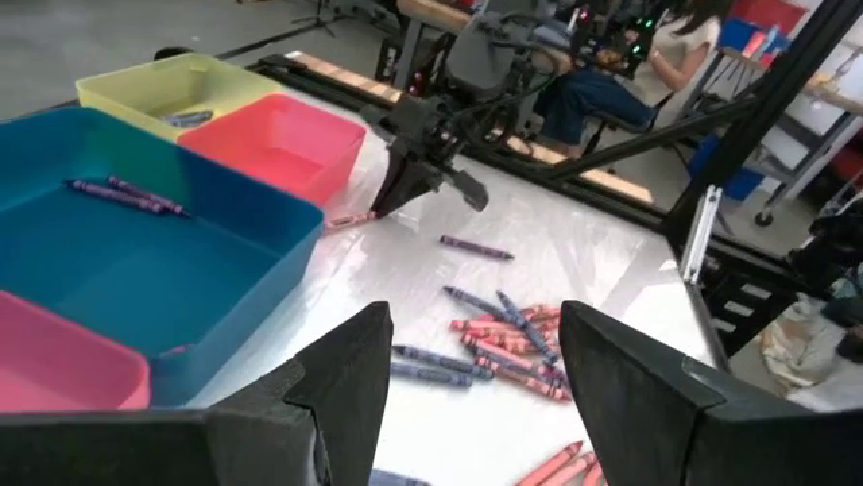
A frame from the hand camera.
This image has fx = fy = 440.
If the camera photo were rotated 180 degrees, which side of the purple crayon at (139, 203) would the dark blue crayon at (409, 351) appear on: left or right?
left
Poking the pink tray at (70, 371) so it moves away from the image's vertical centre line: left or right side?
right
From the camera's view, if the gripper moved a little leftward, would the space between it and the purple crayon at (139, 203) get larger or smaller?
smaller
In standard image coordinates, where y grows downward, which of the purple crayon at (139, 203) or the grey crayon at (514, 312) has the smaller y value?
the purple crayon
